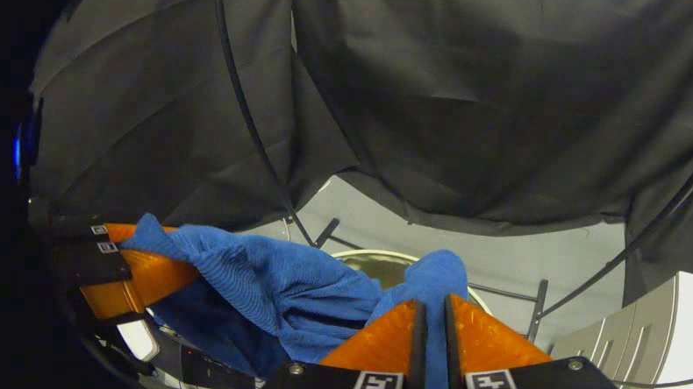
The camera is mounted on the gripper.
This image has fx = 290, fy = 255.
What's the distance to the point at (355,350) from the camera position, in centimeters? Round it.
9 cm
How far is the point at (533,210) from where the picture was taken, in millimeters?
876 mm
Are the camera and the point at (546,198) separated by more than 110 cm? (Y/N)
N
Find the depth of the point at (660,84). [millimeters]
335 mm
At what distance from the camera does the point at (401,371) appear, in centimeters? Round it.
7 cm
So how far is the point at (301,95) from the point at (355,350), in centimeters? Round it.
96 cm
